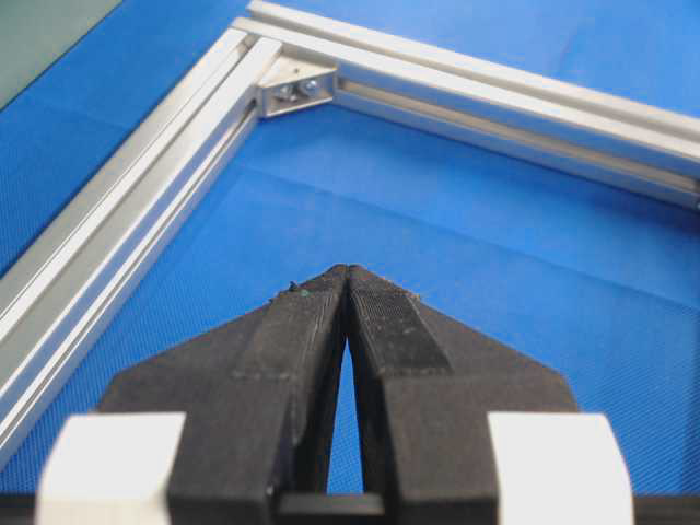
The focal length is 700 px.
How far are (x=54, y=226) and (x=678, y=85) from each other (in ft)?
1.108

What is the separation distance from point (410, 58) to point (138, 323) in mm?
183

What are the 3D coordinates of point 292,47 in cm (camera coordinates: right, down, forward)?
(-2.2, -10.4, 34.3)

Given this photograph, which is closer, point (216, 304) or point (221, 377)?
point (221, 377)

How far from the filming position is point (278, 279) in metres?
0.283

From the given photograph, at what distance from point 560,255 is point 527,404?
0.785 feet

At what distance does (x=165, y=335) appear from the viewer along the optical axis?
26.3 cm

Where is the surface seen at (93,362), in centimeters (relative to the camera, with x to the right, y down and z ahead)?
(-8.9, 3.8, 25.3)

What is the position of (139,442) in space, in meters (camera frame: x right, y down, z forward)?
(-0.020, 0.018, 0.069)

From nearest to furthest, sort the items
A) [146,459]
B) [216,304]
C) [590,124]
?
[146,459] < [216,304] < [590,124]

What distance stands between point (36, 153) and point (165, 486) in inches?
11.59

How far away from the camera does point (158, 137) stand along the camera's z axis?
11.88 inches

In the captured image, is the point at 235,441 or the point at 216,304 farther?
the point at 216,304

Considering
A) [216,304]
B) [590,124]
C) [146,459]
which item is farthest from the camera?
[590,124]

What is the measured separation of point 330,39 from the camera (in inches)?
13.83

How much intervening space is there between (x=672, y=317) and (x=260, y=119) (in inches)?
8.20

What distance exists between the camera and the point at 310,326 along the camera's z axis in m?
0.104

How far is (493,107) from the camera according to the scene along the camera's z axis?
32.7 cm

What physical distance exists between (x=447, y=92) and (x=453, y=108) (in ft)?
0.038

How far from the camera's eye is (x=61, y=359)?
243 mm

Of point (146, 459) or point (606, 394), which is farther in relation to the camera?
point (606, 394)

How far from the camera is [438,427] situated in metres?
0.071

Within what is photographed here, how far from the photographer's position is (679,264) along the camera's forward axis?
300mm
